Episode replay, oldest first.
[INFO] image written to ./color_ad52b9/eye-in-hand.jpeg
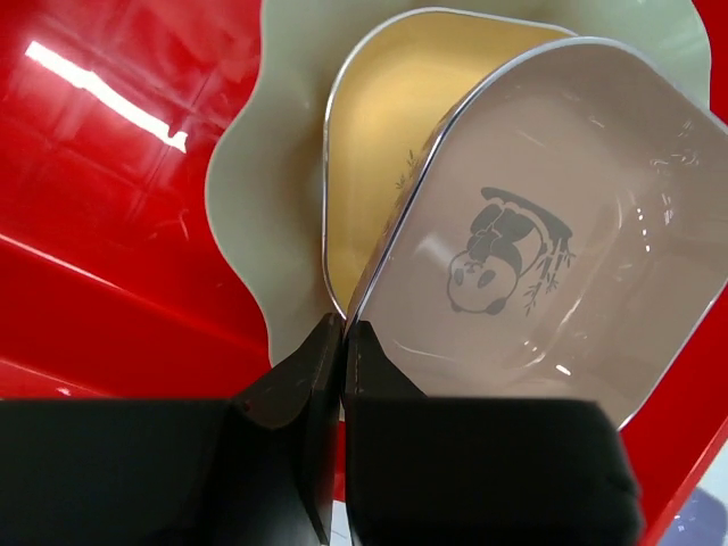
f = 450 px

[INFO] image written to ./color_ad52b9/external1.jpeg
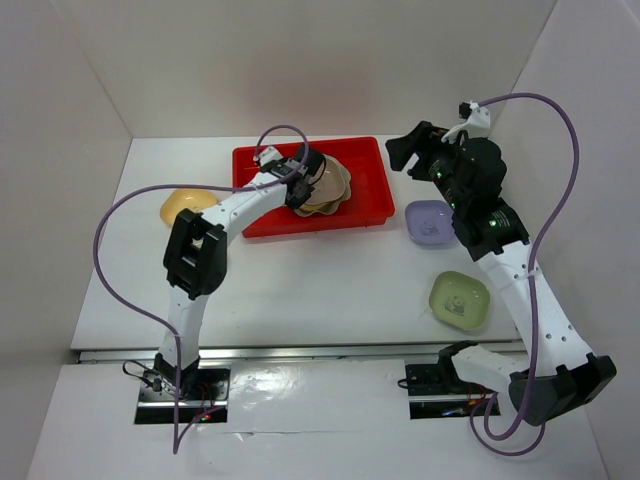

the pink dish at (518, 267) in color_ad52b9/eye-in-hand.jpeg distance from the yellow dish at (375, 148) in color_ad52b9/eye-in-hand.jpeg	77mm
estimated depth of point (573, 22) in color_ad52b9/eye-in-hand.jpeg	181mm
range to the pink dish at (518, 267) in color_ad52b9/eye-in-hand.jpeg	177mm
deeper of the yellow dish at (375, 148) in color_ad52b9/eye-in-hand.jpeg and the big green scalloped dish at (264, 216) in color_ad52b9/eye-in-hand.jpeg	the yellow dish
